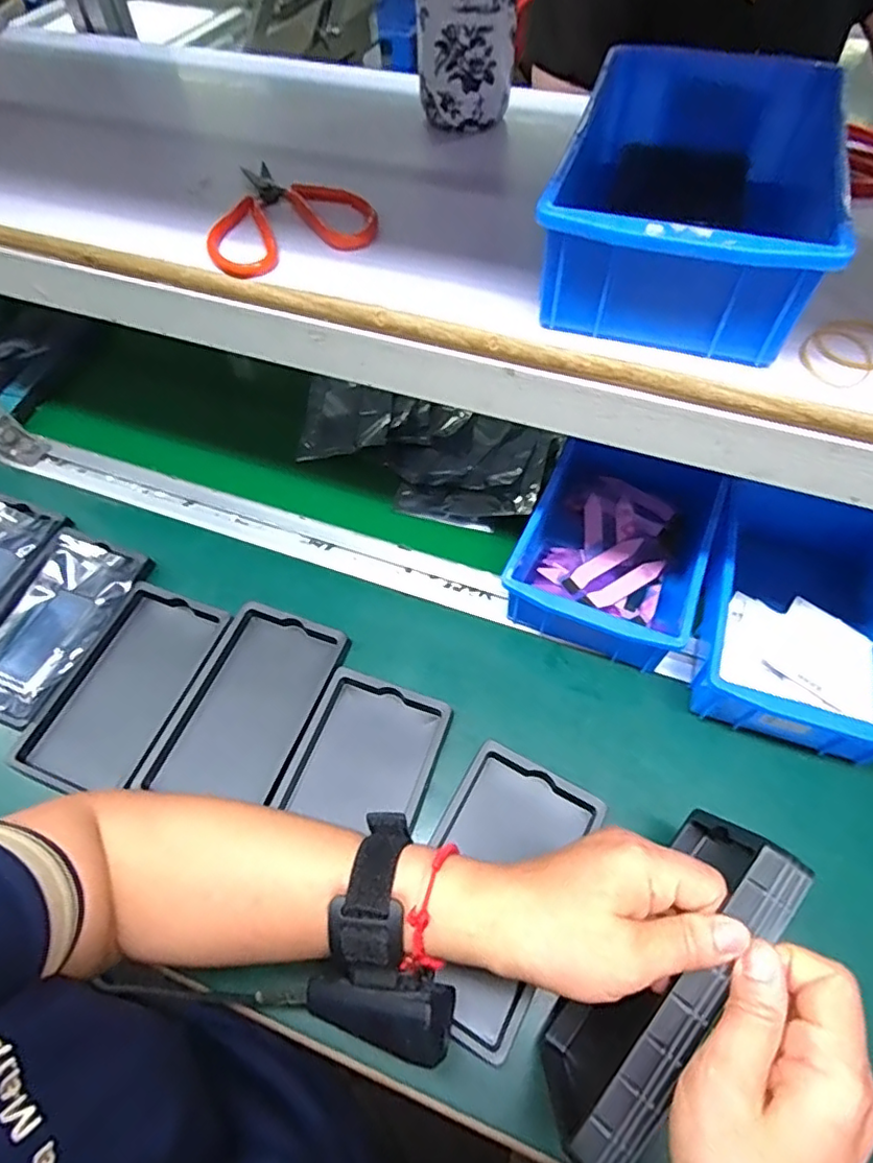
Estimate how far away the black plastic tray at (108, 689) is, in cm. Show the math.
Edges: (192, 606), (57, 789)
Real size parallel to the image plane ≈ 17.4 cm
Size in the image = sqrt((192 - 57)^2 + (789 - 606)^2) = 227 px
Focal length ≈ 610 px
Depth = focal length * real size / size in the image = 610 * 17.4 / 227 = 46.8 cm
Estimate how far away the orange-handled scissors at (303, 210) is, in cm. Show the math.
Edges: (207, 254), (373, 209)
Real size parallel to the image plane ≈ 10.9 cm
Size in the image = sqrt((373 - 207)^2 + (254 - 209)^2) = 172 px
Depth = focal length * real size / size in the image = 610 * 10.9 / 172 = 38.7 cm
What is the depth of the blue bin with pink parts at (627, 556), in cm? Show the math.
Edges: (635, 453), (585, 649)
Real size parallel to the image plane ≈ 16.3 cm
Size in the image = sqrt((635 - 585)^2 + (649 - 453)^2) = 202 px
Depth = focal length * real size / size in the image = 610 * 16.3 / 202 = 49.2 cm
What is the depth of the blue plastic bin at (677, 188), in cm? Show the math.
Edges: (695, 51), (695, 356)
Real size parallel to the image plane ≈ 16.5 cm
Size in the image = 356 - 51 = 305 px
Depth = focal length * real size / size in the image = 610 * 16.5 / 305 = 33.0 cm
